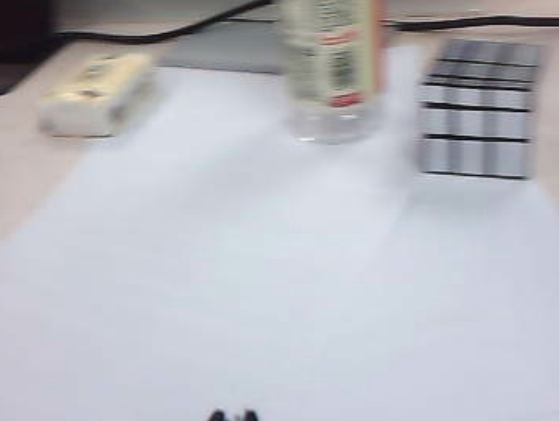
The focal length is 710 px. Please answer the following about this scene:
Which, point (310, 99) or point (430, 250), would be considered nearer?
point (430, 250)

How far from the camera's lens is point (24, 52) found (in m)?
0.645

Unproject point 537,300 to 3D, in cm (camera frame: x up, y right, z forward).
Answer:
(-4.0, 11.5, 31.9)

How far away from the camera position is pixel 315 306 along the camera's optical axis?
0.335 metres

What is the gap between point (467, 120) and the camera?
37.9cm

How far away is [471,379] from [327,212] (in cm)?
12.9

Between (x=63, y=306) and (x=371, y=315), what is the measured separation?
0.152 metres

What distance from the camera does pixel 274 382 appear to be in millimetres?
304

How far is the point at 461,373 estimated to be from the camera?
0.294 meters

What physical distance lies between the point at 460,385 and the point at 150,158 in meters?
0.256

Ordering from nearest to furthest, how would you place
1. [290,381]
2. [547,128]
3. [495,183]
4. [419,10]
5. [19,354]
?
[290,381] → [19,354] → [495,183] → [547,128] → [419,10]

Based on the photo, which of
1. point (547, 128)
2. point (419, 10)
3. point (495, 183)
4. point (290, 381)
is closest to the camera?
point (290, 381)

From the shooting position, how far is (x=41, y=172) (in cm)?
46.7

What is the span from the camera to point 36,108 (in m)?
0.545

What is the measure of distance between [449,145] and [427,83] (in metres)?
0.039

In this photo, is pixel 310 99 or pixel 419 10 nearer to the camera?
pixel 310 99

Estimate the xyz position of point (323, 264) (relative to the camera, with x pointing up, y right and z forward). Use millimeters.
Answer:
(-27, 22, 357)

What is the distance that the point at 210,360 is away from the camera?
1.043 ft

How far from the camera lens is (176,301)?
35.0 cm

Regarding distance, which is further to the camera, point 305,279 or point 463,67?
point 463,67

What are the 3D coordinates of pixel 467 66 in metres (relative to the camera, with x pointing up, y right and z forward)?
(0.080, 0.104, 0.384)

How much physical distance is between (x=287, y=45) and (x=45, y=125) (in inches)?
8.05

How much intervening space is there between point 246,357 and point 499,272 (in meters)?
0.125
